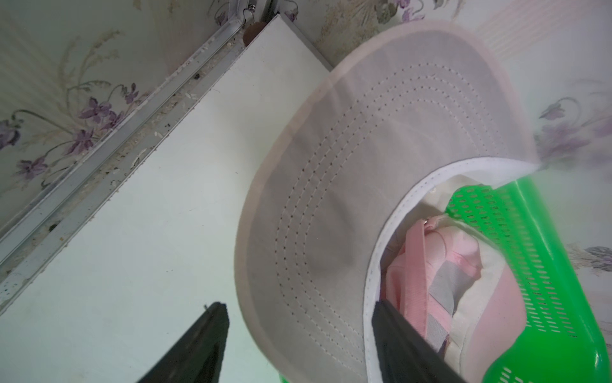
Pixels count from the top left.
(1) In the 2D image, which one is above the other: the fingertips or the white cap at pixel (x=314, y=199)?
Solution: the white cap at pixel (x=314, y=199)
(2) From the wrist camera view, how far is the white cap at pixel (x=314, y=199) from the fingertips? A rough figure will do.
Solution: 2 in
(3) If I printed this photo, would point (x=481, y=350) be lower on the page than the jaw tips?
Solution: yes
